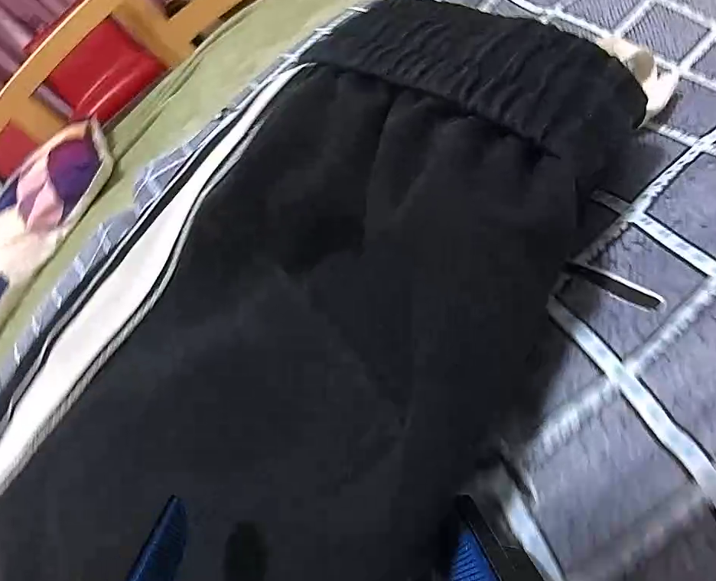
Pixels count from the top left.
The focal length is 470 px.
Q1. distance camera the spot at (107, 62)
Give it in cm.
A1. Roughly 160.2 centimetres.

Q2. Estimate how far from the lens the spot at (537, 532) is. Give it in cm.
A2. Roughly 9.1 centimetres.

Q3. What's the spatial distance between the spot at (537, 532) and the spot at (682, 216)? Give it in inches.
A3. Roughly 4.0 inches.

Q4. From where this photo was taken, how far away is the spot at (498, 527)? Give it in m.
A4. Roughly 0.096 metres.

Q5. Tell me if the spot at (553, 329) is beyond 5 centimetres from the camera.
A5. Yes.

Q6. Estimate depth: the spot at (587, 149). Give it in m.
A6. Roughly 0.126 metres.

